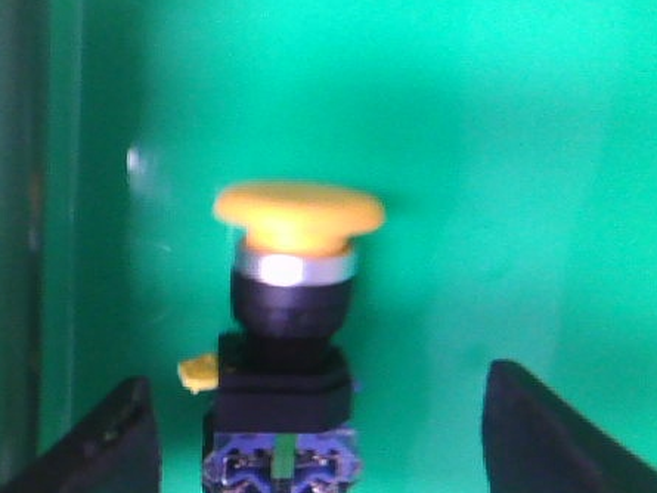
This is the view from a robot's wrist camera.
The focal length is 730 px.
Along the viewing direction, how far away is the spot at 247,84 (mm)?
185 mm.
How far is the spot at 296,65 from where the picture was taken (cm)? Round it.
19 cm.
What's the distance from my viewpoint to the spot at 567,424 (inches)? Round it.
4 in.
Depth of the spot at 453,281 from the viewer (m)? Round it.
0.20 m.
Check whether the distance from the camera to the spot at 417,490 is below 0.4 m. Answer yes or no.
Yes.
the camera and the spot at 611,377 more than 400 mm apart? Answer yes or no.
No.
